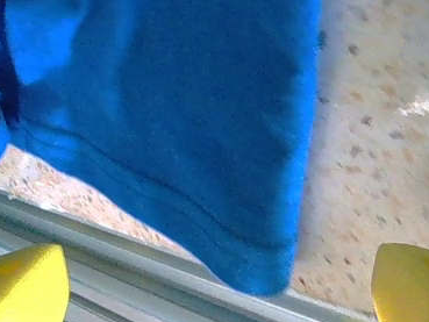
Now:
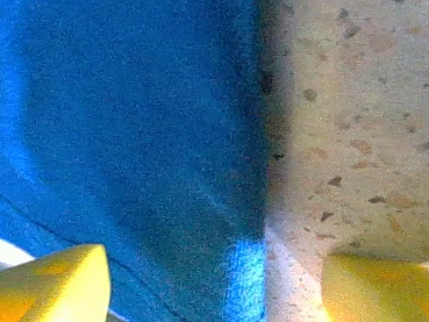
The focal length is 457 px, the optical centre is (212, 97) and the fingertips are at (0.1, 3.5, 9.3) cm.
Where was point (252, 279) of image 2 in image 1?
[294, 199]
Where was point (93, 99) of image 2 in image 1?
[184, 48]
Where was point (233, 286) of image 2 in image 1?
[278, 204]
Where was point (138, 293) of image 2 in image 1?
[194, 219]
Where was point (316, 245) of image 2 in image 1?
[346, 180]
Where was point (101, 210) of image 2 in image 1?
[173, 145]
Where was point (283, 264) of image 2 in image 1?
[317, 198]
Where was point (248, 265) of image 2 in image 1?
[291, 189]
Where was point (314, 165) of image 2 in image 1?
[351, 107]
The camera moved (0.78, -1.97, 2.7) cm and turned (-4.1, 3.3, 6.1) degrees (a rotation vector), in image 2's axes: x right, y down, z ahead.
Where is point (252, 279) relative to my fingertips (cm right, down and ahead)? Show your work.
In image 1: (294, 199)
Lens distortion: small
Corrected for the turn = (294, 199) rotated by (4.1, -3.3, -6.1) degrees = (275, 157)
Shift in y = 157 - 279 = -122 px
Pixels from centre = 157 - 97 = 60 px
Depth = (focal length * move down - pixels from centre * move ahead) / shift = (457 * (-1.97) - 60 * 2.7) / (-122) = (-900.29 - 162) / (-122) = -1062.29 / (-122) = 8.7 cm
Right of the camera = (x - centre x) * depth / focal length = (252 - 212) * 8.7 / 457 = 0.8 cm
Down from the camera = (y - centre y) * depth / focal length = (279 - 97) * 8.7 / 457 = 3.5 cm
From the fingertips = (right, down, depth) - fingertips = (0.8, 3.5, 8.7) - (0.1, 3.5, 9.3) = (0.7, 0.0, -0.6) cm
Between the fingers? yes
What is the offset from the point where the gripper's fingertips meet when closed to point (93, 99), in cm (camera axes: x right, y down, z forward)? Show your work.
In image 1: (184, 48)
Lens distortion: small
Corrected for the turn = (184, 48) rotated by (4.1, -3.3, -6.1) degrees = (150, 19)
Shift in y = 19 - 99 = -80 px
Pixels from centre = 19 - 97 = -78 px
Depth = (focal length * move down - pixels from centre * move ahead) / shift = (457 * (-1.97) - (-78) * 2.7) / (-80) = (-900.29 - (-210.6)) / (-80) = -689.69 / (-80) = 8.6 cm
Right of the camera = (x - centre x) * depth / focal length = (93 - 212) * 8.6 / 457 = -2.2 cm
Down from the camera = (y - centre y) * depth / focal length = (99 - 97) * 8.6 / 457 = 0.0 cm
From the fingertips = (right, down, depth) - fingertips = (-2.2, 0.0, 8.6) - (0.1, 3.5, 9.3) = (-2.3, -3.5, -0.7) cm
Between the fingers? no
